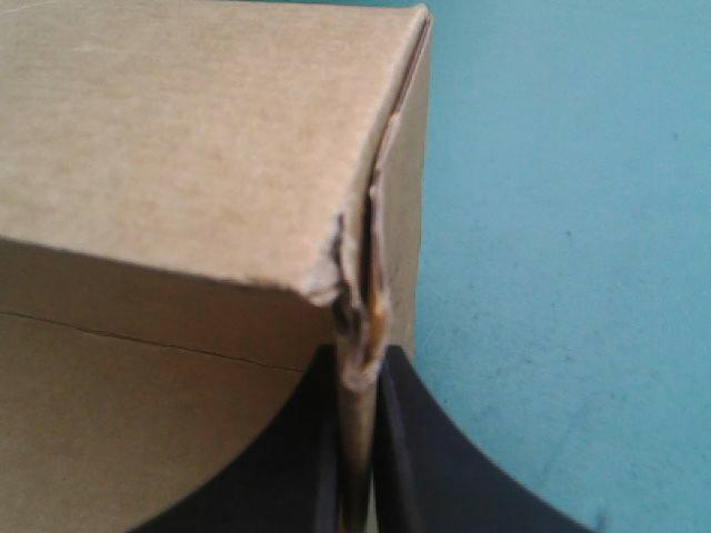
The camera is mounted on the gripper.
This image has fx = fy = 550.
Report the depth value at the point at column 452, row 138. Report lengths in mm. No need to be exact. Spell it out.
three hundred thirty-six millimetres
Estimate depth: the point at column 324, row 168. Report lengths in mm. No need to be exact. Spell it out.
ninety-five millimetres
Give me the range from the camera to the point at column 436, row 245. Report lengths in mm. No need to be exact. Spell it out.
three hundred thirteen millimetres
Camera-to-point at column 206, row 221 range in mm? No need to be exact. Spell it out.
eighty-seven millimetres
How much distance lies between the point at column 587, row 345 and the point at column 324, row 168, point to point in mm? No need to be exact. Spell it out.
two hundred thirty-eight millimetres
How far does the camera sit from the point at column 587, row 345 in mm? No need to be exact. Spell it out.
two hundred eighty-six millimetres
